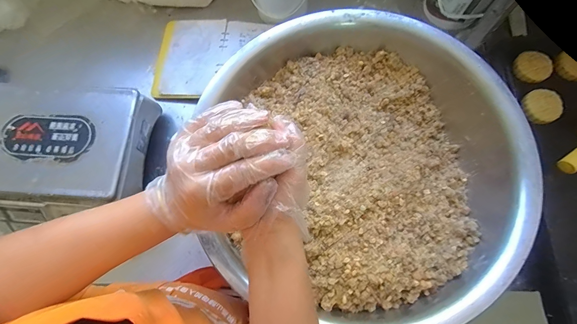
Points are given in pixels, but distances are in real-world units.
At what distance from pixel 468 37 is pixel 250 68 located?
0.492 m

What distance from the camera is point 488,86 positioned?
1.685 ft

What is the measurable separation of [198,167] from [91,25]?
813 millimetres

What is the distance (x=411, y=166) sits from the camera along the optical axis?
566mm

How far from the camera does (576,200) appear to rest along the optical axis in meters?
0.552

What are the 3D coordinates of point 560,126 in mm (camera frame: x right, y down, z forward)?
(568, -74, 611)

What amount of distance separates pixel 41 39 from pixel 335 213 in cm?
91.7

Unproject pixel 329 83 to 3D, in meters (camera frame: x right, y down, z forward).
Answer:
(0.082, -0.159, 0.592)

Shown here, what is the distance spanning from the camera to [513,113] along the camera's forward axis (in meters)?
0.493

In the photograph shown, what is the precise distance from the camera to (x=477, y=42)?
2.116 feet

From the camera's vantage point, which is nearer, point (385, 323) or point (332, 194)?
point (385, 323)

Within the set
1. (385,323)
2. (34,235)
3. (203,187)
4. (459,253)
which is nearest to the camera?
(203,187)

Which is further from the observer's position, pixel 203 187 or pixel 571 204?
pixel 571 204

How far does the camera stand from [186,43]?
73.0 centimetres

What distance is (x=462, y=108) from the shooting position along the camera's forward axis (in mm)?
605

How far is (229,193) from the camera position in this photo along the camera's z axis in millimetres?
266

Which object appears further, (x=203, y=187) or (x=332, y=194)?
(x=332, y=194)

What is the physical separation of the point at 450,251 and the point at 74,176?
682 millimetres

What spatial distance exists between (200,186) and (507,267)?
0.452m

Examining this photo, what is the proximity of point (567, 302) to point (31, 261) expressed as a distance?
0.770m

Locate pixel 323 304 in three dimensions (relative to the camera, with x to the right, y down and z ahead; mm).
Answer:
(55, 222, 455)

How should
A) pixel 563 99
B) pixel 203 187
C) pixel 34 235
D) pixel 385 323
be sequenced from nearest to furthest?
pixel 203 187 < pixel 34 235 < pixel 385 323 < pixel 563 99

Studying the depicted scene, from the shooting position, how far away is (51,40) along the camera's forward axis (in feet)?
2.632
